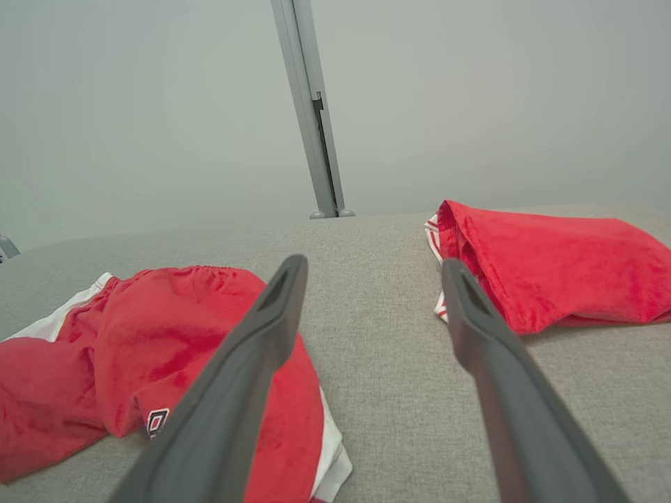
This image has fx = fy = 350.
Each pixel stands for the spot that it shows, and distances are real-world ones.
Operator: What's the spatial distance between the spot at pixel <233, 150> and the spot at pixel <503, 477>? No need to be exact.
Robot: 82 centimetres
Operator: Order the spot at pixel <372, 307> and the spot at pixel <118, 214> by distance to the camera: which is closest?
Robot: the spot at pixel <372, 307>
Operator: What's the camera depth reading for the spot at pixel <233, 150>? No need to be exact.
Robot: 79 centimetres
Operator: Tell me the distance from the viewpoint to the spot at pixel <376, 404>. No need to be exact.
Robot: 23 centimetres
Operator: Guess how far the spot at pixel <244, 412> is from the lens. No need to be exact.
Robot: 7 centimetres
